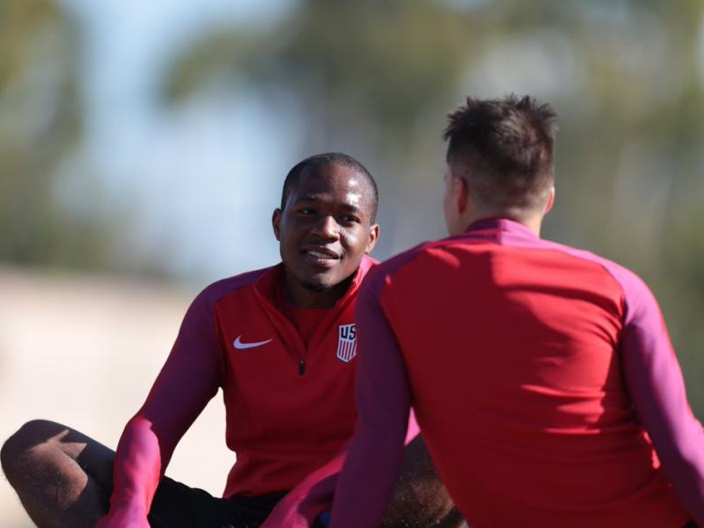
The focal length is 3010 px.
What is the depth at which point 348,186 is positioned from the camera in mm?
11790

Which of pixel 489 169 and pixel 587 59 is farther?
pixel 587 59

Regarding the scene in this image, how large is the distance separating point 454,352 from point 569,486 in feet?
1.75

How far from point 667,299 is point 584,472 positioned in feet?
234

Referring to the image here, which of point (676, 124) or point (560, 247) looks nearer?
point (560, 247)

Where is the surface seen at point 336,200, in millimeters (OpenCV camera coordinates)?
(-61, -248, 11727)

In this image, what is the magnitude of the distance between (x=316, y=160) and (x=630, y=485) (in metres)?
3.32

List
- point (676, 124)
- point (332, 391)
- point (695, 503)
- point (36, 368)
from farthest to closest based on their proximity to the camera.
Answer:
point (676, 124), point (36, 368), point (332, 391), point (695, 503)

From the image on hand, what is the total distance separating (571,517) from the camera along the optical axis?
9103 mm

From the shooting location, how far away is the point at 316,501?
10367 mm

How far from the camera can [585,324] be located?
8923mm

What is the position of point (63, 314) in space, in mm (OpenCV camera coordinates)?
(-5192, 904, 54128)

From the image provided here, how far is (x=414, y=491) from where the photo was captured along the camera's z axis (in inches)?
426

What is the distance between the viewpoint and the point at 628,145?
79.3 m

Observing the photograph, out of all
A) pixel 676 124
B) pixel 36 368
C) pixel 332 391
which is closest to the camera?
pixel 332 391

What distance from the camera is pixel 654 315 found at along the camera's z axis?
9012 mm

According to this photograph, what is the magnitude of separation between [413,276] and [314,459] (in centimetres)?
220

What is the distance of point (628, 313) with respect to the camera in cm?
893

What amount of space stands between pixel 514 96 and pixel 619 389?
1261 millimetres

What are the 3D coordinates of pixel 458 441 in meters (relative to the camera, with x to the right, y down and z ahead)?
(0.33, 0.54, 9.24)

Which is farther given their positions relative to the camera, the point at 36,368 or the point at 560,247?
the point at 36,368

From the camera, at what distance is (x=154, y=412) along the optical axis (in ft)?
36.2

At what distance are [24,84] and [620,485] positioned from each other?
64876 millimetres
